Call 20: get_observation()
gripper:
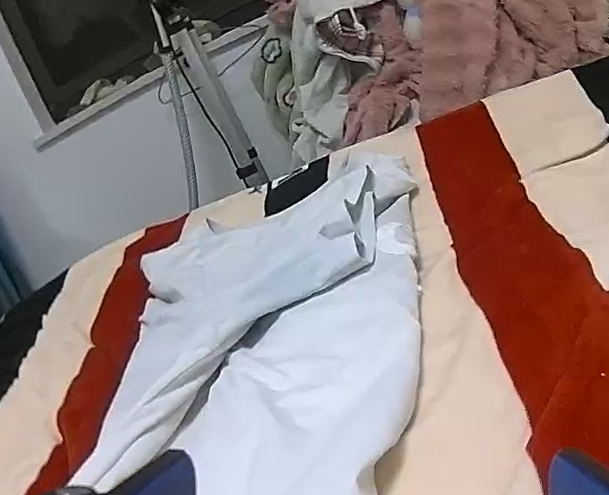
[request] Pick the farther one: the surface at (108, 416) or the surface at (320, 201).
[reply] the surface at (320, 201)
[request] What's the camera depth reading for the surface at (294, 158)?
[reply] 1498 mm
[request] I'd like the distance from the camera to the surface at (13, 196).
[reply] 1989 mm
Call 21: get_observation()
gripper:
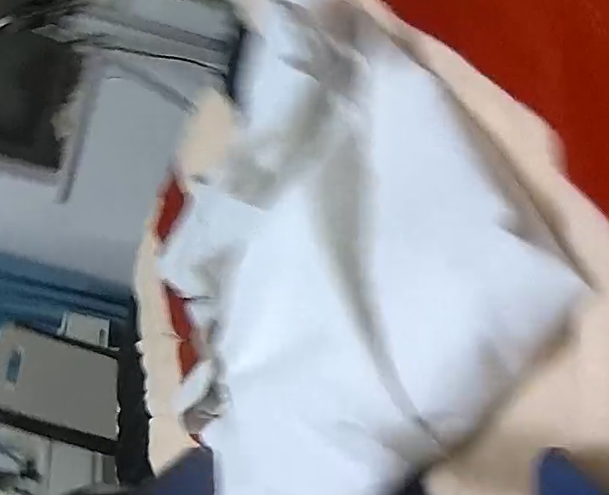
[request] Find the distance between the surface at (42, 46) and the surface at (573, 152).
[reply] 1915 mm
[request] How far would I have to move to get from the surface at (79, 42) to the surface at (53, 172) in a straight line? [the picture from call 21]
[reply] 603 mm
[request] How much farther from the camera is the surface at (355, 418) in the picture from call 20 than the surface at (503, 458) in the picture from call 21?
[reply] 160 mm
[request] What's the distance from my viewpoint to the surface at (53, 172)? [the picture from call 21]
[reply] 1933 mm
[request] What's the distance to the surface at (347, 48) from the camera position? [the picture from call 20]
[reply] 1324 mm
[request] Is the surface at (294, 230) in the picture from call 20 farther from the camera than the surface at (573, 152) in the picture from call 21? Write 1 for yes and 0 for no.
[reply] 1
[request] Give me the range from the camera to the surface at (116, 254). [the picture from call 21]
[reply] 2085 mm
